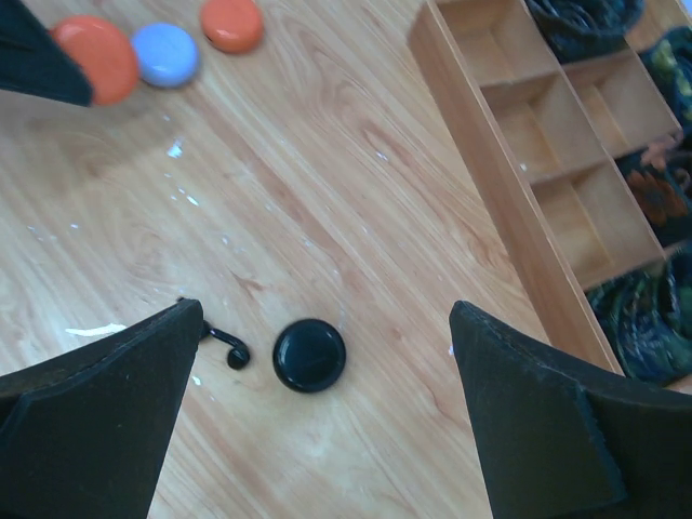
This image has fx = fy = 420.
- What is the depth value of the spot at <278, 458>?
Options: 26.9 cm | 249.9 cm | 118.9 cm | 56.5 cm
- 26.9 cm
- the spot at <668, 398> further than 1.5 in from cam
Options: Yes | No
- Yes
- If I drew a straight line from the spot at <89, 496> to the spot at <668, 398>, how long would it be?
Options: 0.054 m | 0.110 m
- 0.110 m
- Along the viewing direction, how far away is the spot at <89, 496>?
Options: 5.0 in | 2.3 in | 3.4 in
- 3.4 in
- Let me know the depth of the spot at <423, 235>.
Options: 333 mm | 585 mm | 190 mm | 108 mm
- 333 mm
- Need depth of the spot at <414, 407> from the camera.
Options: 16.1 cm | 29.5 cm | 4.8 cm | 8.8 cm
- 29.5 cm
